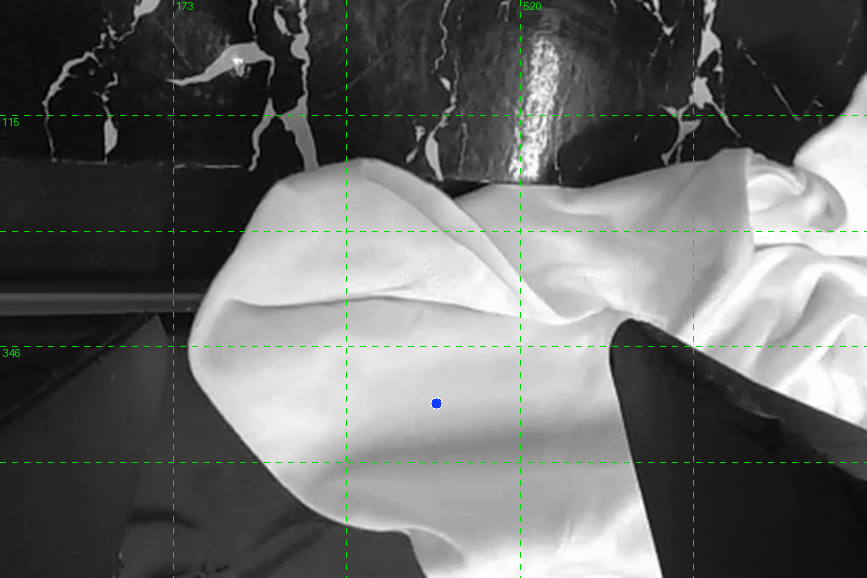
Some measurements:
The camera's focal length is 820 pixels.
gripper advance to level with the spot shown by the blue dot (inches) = 1.4
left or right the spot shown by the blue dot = right
